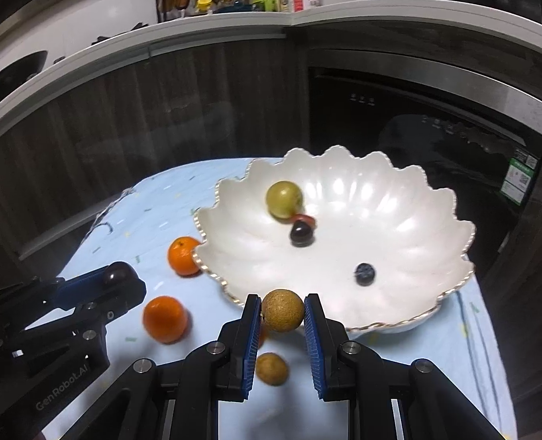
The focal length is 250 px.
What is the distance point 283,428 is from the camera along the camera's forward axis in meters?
0.133

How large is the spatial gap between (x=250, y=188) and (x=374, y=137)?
346 mm

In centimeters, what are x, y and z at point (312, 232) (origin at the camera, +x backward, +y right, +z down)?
(-27.1, 4.6, 1.4)

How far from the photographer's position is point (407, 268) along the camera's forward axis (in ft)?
0.738

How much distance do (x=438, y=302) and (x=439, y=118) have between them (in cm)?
35.8

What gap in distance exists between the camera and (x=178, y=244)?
0.261 meters

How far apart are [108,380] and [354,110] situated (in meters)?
0.649

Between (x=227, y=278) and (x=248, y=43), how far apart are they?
594 millimetres

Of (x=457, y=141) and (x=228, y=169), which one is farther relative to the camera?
(x=228, y=169)

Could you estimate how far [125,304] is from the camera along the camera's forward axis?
0.127m

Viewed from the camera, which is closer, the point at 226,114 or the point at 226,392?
the point at 226,392

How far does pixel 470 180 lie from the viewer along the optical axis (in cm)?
31.6

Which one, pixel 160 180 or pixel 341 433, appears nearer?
pixel 341 433

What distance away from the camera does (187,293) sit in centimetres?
24.7

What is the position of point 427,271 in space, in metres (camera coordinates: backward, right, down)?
(-0.204, 0.156, 0.049)

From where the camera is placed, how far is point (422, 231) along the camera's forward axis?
0.246 m

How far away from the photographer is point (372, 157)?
0.320 meters

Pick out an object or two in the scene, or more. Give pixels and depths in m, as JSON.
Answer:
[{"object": "small red fruit", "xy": [305, 220], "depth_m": 0.291}, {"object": "yellow-green fruit", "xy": [283, 200], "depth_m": 0.296}, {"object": "blueberry", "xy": [364, 274], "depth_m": 0.219}, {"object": "brown longan", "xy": [281, 310], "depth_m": 0.104}]
